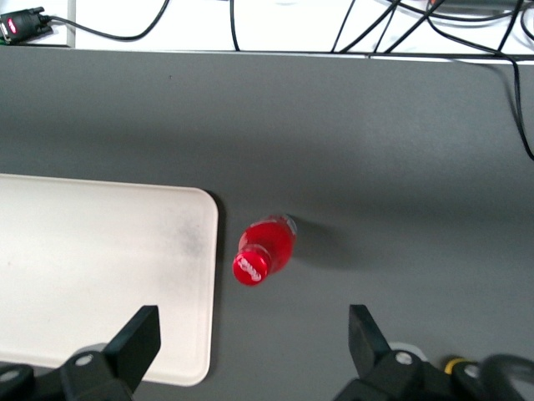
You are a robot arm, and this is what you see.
- To center the gripper on the tray at (x=100, y=276), go left or right?
- left
- In gripper-forward terms, how far away is the tray at (x=100, y=276) from the tips?
- 0.282m
